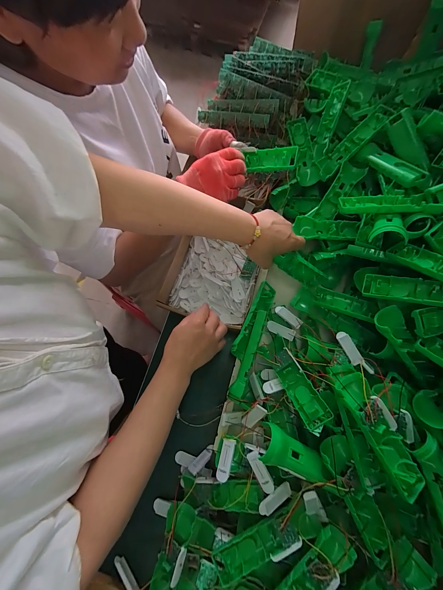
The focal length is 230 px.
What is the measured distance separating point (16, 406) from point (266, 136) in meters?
0.639

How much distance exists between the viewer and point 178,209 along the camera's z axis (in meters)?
0.276

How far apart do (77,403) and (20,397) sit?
55 millimetres

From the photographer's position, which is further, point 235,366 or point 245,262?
point 245,262

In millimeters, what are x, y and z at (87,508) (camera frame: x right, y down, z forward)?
(-132, 210, 231)

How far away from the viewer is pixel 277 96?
1.639 ft

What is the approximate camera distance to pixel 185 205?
0.915 feet

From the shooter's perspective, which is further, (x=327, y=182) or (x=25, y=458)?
(x=327, y=182)

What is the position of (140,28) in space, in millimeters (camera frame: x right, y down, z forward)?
(-83, -274, 240)

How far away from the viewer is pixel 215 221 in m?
0.294

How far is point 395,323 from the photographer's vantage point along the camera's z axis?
1.166 feet

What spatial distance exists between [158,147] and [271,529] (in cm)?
65.0

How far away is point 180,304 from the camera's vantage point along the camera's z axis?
0.487 meters

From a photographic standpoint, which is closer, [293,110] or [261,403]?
[261,403]

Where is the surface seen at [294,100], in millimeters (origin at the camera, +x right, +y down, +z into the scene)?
(173, -459, 552)

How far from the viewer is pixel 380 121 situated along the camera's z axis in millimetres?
434

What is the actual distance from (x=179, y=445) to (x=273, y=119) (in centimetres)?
70.4

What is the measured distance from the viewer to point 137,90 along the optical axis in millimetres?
365

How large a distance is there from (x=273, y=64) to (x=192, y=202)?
1.509 ft

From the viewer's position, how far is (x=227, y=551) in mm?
329

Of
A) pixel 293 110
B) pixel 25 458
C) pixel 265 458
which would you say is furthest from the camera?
pixel 293 110

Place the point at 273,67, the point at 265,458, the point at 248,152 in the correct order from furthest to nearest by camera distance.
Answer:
the point at 273,67
the point at 248,152
the point at 265,458

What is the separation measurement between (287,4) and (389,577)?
8.139 ft
